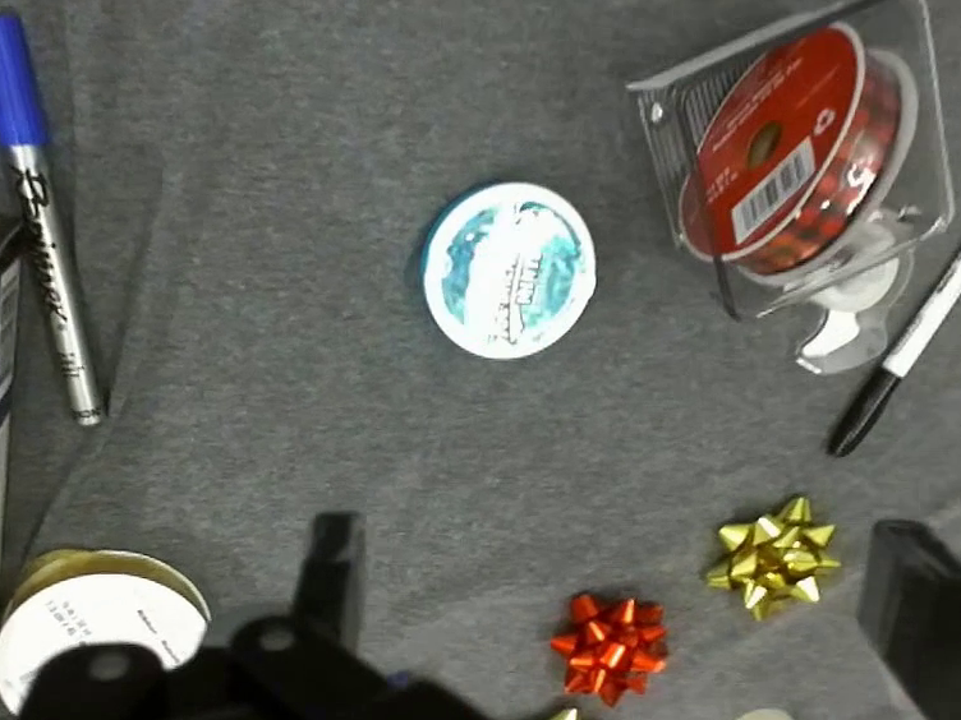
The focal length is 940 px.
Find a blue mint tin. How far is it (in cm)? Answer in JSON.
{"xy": [507, 263], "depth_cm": 41.6}
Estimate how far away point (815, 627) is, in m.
0.565
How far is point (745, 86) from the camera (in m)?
0.407
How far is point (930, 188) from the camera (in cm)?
46.1
